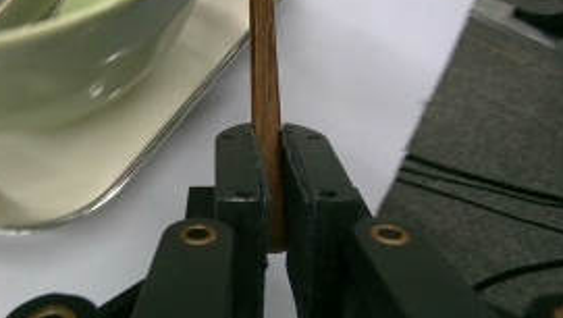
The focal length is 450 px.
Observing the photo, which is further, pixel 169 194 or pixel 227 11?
pixel 227 11

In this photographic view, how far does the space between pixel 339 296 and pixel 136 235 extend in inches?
2.62

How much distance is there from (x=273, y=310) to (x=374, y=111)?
0.257 feet

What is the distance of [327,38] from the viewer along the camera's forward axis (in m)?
0.18

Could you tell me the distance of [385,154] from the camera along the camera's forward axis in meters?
0.16

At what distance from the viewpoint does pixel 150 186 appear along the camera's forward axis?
0.436 ft

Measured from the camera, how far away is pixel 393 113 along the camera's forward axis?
16.5cm

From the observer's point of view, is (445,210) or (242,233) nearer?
(242,233)

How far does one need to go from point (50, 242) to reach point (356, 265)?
0.09 m

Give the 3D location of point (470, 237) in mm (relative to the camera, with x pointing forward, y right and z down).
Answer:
(867, 339, 142)

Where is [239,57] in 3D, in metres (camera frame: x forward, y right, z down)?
(0.162, -0.015, -0.037)

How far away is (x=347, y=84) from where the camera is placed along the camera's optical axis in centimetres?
16.7

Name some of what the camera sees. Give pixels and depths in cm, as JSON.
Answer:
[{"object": "bowl", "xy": [38, 80], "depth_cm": 8.4}]

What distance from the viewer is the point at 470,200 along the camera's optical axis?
90.0cm

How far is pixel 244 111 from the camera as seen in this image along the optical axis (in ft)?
0.50

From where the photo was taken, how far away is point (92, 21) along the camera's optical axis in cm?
7.6

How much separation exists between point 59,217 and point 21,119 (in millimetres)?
32

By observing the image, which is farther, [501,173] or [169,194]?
[501,173]
